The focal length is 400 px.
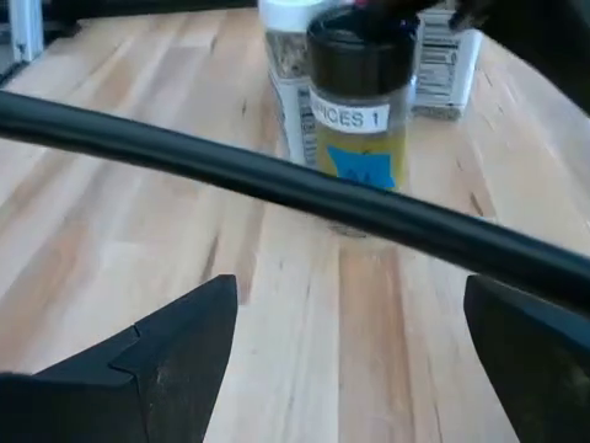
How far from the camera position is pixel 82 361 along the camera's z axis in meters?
0.063

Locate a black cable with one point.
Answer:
[282, 185]

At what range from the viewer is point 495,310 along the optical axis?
87 millimetres

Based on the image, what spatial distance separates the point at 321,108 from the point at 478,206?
112mm

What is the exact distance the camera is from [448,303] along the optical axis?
180 mm

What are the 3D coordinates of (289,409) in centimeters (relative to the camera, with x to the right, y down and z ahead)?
(-0.2, 7.4, 15.7)

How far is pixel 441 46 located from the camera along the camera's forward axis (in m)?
0.243

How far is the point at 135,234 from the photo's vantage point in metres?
0.232

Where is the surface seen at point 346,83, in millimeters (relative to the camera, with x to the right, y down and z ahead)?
(20, -53, 153)

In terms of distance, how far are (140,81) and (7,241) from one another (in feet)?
0.607

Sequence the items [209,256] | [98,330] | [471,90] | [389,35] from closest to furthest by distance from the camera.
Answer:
[389,35] → [98,330] → [209,256] → [471,90]

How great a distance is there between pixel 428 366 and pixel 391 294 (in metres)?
0.037

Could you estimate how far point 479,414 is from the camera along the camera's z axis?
147 mm

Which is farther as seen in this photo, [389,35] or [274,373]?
[274,373]

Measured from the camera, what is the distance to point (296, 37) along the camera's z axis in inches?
7.07

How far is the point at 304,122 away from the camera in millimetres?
207

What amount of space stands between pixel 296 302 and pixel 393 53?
11.5cm

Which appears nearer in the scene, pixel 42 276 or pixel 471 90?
pixel 42 276

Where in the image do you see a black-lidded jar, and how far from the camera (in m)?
(359, 105), 0.157 m
